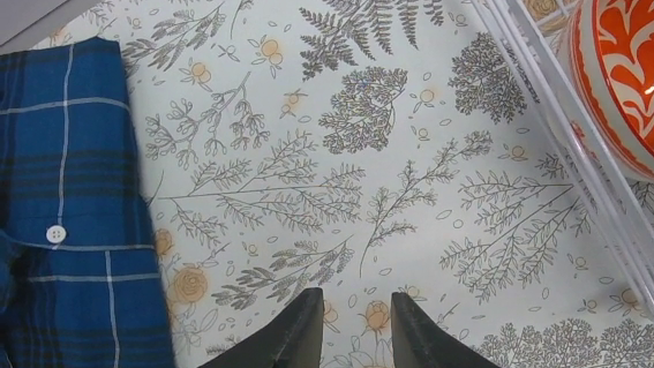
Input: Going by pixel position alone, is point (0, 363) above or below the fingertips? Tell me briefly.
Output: In the picture, point (0, 363) is below the fingertips.
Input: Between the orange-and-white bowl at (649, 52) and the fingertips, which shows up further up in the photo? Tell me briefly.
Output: In the photo, the orange-and-white bowl at (649, 52) appears further up.
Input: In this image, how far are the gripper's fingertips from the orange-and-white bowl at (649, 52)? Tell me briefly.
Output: Around 22.9 cm, I'd say.
